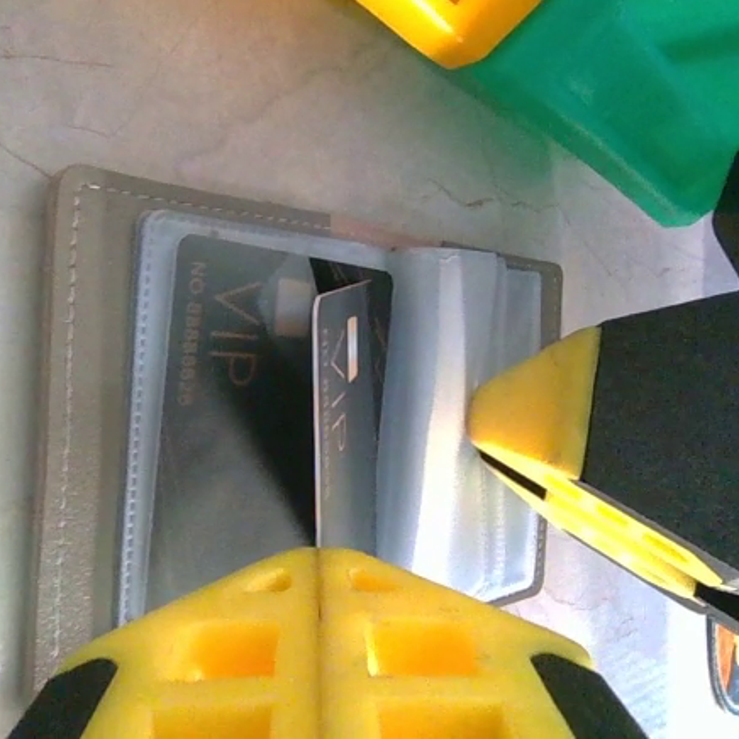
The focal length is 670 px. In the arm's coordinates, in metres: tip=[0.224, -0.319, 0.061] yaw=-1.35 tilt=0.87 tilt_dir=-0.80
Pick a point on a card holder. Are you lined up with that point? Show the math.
Card holder: pixel (87, 434)
Where the gripper would land if lowered straight down: (184, 532)
Error right in the picture: about -0.015 m
Error up in the picture: about 0.019 m
Picture right, in the arm's axes = (cos(yaw), sin(yaw)) = (cos(-1.35), sin(-1.35)) = (0.219, -0.976)
Picture up, in the arm's axes = (-sin(yaw), cos(yaw)) = (0.976, 0.219)
Move = error right * picture right + error up * picture up = -0.015 * (0.219, -0.976) + 0.019 * (0.976, 0.219) = (0.015, 0.019) m
New position = tip + move = (0.224, -0.319) + (0.015, 0.019) = (0.239, -0.300) m
Length of the move = sqrt(0.015^2 + 0.019^2) = 0.024 m
Lined up (within 0.02 m)? 0.024 >= 0.02, so no
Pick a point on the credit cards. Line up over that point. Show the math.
Credit cards: pixel (350, 417)
Where the gripper would land if lowered straight down: (184, 532)
Error right in the picture: about 0.037 m
Error up in the picture: about 0.016 m
Picture right, in the arm's axes = (cos(yaw), sin(yaw)) = (cos(-1.35), sin(-1.35)) = (0.219, -0.976)
Picture up, in the arm's axes = (-sin(yaw), cos(yaw)) = (0.976, 0.219)
Move = error right * picture right + error up * picture up = 0.037 * (0.219, -0.976) + 0.016 * (0.976, 0.219) = (0.024, -0.033) m
New position = tip + move = (0.224, -0.319) + (0.024, -0.033) = (0.248, -0.352) m
Length of the move = sqrt(0.024^2 + (-0.033)^2) = 0.041 m
Already lined up (within 0.02 m)? 0.041 >= 0.02, so no
